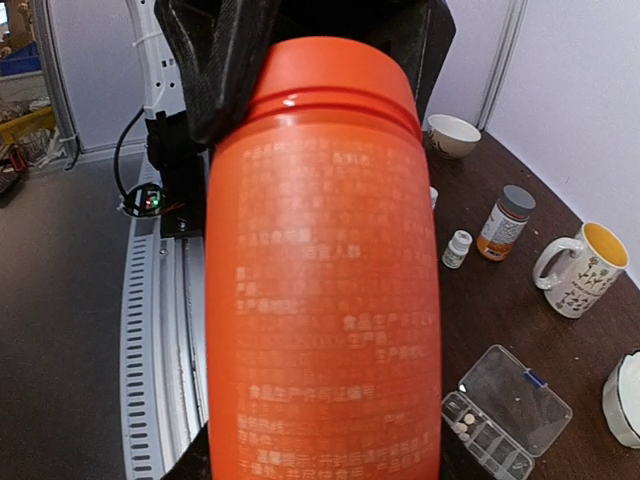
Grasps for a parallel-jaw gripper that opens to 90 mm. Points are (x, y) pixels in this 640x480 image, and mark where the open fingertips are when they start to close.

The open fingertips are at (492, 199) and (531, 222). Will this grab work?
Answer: Yes

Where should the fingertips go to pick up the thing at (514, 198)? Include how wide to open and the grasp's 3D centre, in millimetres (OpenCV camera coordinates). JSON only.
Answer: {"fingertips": [[489, 200], [531, 226]], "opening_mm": 72, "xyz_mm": [261, -34, 429]}

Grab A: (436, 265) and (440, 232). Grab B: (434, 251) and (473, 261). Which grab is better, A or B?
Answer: B

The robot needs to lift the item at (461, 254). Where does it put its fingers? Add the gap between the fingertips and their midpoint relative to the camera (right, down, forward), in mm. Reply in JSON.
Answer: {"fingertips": [[440, 245], [469, 261]], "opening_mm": 48, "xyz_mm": [179, 22, 445]}

